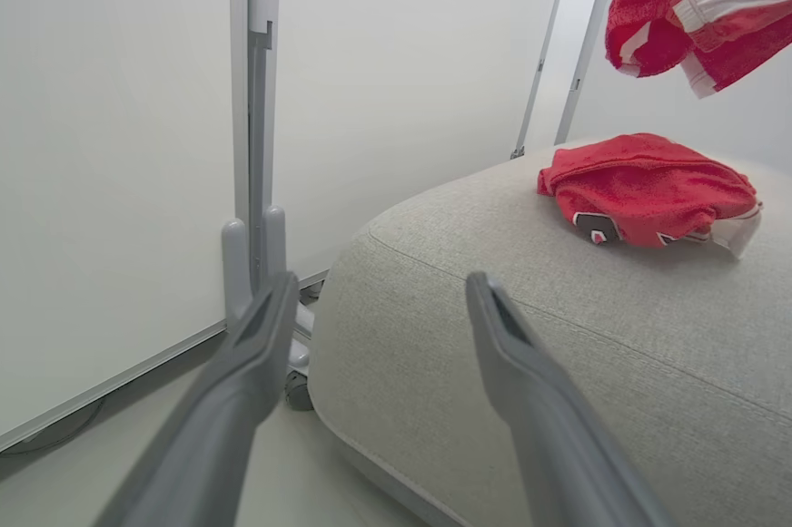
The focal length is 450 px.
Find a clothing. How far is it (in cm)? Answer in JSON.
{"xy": [642, 192], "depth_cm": 35.7}
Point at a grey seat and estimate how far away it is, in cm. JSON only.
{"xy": [771, 369], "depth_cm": 28.1}
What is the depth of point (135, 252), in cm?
52.8
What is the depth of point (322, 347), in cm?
47.2
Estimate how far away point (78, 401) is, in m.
0.530
